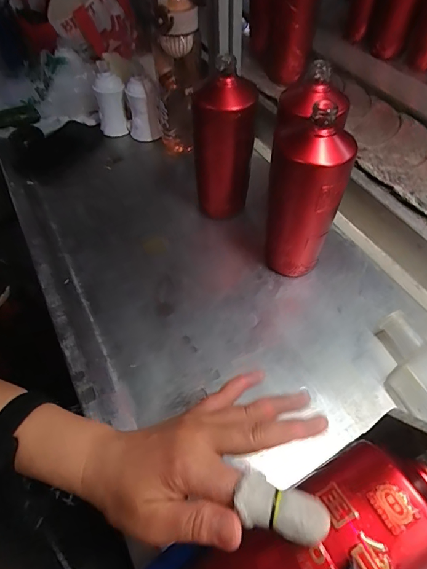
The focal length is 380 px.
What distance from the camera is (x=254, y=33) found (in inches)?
35.90

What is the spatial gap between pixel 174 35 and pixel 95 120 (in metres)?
0.285

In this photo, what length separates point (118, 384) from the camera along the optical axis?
0.415 m

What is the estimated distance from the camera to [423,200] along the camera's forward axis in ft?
1.844

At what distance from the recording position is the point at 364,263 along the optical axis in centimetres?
53.1

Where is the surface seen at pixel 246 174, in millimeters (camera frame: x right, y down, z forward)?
(47, -158, 540)

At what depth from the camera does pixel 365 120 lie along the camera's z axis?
0.731 m

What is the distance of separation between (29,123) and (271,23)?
1.879ft

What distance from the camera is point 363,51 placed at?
0.943 meters

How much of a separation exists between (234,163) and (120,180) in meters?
0.246

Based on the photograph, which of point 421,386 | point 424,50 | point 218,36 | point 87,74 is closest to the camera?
point 421,386

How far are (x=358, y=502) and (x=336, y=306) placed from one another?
0.282 m

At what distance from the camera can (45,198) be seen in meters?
0.633

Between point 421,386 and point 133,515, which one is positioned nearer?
point 133,515

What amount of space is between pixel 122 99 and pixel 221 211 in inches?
12.36

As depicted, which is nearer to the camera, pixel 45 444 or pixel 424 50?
pixel 45 444

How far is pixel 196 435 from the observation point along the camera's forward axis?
0.256 meters

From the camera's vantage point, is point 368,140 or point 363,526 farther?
point 368,140

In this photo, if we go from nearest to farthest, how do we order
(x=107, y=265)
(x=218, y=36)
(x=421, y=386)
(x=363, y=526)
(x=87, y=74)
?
(x=363, y=526) < (x=421, y=386) < (x=107, y=265) < (x=218, y=36) < (x=87, y=74)

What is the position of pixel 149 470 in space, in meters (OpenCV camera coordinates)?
(-0.042, 0.122, 0.246)

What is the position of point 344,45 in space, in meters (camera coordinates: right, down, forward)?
(0.327, -0.596, 0.933)

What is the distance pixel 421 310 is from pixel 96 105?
673 millimetres

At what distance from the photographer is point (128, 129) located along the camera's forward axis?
2.419 feet
